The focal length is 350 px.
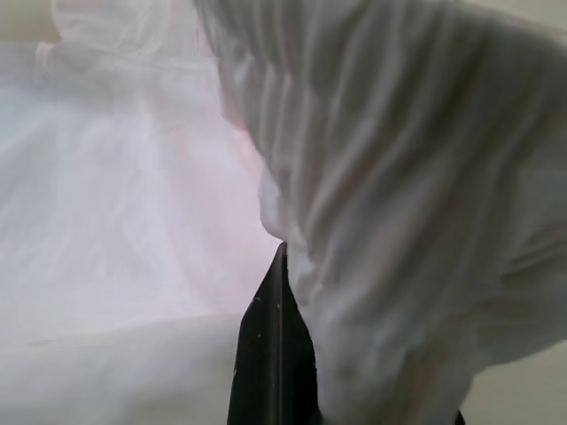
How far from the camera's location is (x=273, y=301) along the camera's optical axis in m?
0.068

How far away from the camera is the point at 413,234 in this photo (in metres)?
0.061

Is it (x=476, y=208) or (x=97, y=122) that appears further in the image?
(x=97, y=122)

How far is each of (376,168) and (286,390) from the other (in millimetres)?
40

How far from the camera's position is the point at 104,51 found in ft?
0.760

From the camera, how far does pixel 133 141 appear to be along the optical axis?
20.5cm

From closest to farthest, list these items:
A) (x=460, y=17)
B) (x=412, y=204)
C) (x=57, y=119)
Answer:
(x=460, y=17), (x=412, y=204), (x=57, y=119)

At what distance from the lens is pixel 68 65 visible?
0.225 m

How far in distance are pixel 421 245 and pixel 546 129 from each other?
25 millimetres

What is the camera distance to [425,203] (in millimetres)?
58

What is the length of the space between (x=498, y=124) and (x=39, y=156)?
22.5cm

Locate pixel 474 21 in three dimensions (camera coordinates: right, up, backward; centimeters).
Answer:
(2.2, 2.1, -3.8)

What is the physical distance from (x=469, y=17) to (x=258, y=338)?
0.188 feet

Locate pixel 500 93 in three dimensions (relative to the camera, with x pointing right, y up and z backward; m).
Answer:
(0.028, 0.015, -0.044)

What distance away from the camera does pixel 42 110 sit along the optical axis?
0.690 feet

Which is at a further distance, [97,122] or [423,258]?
[97,122]

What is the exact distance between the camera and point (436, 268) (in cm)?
6.2

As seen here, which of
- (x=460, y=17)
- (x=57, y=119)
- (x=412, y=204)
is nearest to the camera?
(x=460, y=17)

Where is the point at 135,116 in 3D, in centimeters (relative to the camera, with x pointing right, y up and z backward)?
(-8.9, 5.9, -21.6)

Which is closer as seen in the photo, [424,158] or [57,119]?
[424,158]

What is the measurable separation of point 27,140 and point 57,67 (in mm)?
56

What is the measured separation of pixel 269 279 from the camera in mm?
73

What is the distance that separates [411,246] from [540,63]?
33 millimetres
